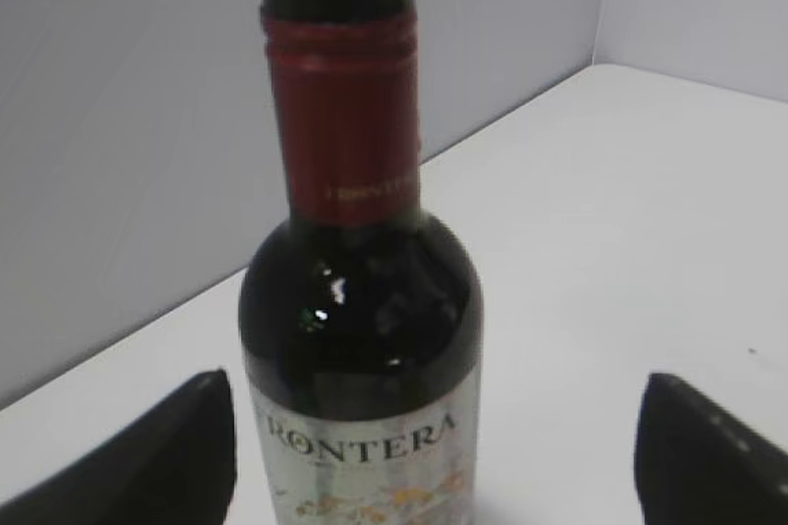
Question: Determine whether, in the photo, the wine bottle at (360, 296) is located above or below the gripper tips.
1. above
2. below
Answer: 1

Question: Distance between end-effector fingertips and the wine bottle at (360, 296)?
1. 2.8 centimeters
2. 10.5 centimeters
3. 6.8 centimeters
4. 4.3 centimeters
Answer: 1

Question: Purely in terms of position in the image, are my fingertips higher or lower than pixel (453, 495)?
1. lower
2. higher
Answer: 2

